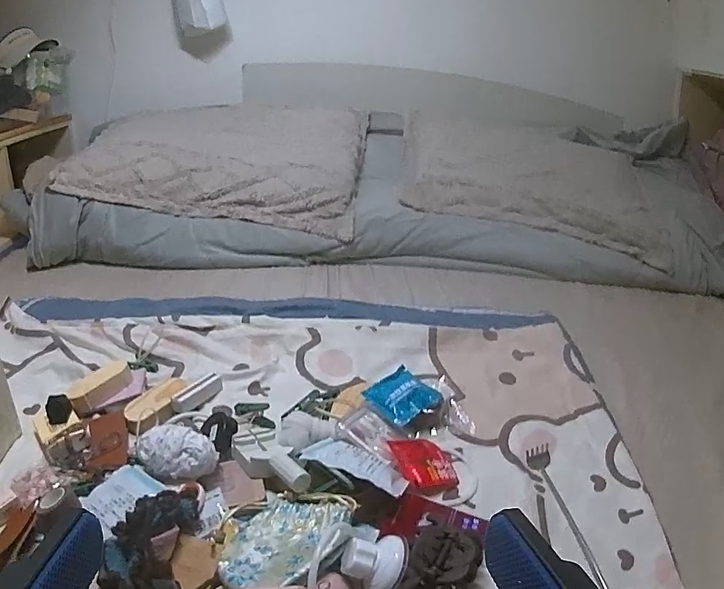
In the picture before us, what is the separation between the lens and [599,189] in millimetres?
953

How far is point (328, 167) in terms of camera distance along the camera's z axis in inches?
37.20

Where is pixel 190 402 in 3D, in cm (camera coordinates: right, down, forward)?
(-18.9, 11.6, 46.5)

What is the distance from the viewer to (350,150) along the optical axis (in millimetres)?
1016

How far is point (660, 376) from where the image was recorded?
60.5 centimetres

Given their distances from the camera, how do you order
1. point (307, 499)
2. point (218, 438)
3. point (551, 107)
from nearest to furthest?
point (307, 499), point (218, 438), point (551, 107)

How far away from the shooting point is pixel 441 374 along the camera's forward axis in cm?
56.9

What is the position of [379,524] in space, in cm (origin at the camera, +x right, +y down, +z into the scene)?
(2.0, 19.5, 35.6)

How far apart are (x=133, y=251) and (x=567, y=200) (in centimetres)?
92.4

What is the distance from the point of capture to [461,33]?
43.68 inches

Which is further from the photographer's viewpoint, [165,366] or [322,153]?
[322,153]

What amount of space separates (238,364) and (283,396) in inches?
3.22

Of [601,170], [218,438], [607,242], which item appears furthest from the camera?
[601,170]

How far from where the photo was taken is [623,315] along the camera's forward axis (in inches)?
30.91

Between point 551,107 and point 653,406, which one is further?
point 551,107

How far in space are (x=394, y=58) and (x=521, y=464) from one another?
42.96 inches

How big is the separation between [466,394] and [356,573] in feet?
0.992

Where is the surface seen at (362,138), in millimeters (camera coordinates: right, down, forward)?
(9, -391, 1088)

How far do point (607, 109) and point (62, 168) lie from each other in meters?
1.498

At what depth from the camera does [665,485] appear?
0.402m

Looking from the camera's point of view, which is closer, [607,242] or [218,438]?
[218,438]

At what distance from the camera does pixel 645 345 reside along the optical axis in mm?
689

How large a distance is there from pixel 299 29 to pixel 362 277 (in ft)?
2.476
